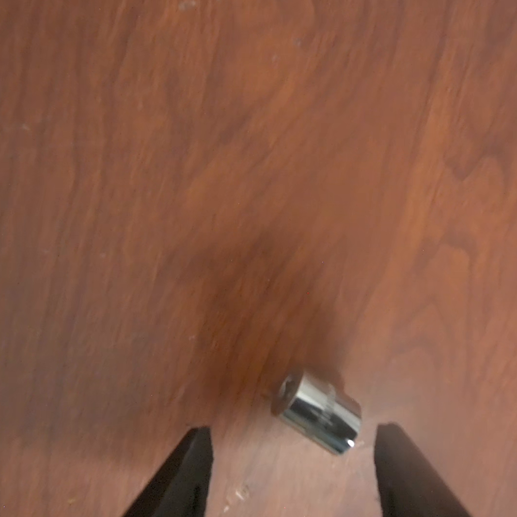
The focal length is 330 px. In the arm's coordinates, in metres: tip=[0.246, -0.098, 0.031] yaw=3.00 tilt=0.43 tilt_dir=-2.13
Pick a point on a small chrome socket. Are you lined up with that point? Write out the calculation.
Small chrome socket: at (320, 412)
Spot straight below the gripper: (295, 426)
Offset right in the picture ≈ 0.007 m
Offset up in the picture ≈ 0.004 m
Picture right, in the arm's axes = (cos(yaw), sin(yaw)) = (cos(3.00), sin(3.00)) = (-0.990, 0.141)
Picture up, in the arm's axes = (-sin(yaw), cos(yaw)) = (-0.141, -0.990)
Move = offset right * picture right + offset up * picture up = 0.007 * (-0.990, 0.141) + 0.004 * (-0.141, -0.990) = (-0.007, -0.003) m
Goal = tip + move = (0.246, -0.098) + (-0.007, -0.003) = (0.239, -0.101) m
Length of the move = sqrt((-0.007)^2 + (-0.003)^2) = 0.008 m
Lined up (within 0.02 m)? 0.008 < 0.02, so yes
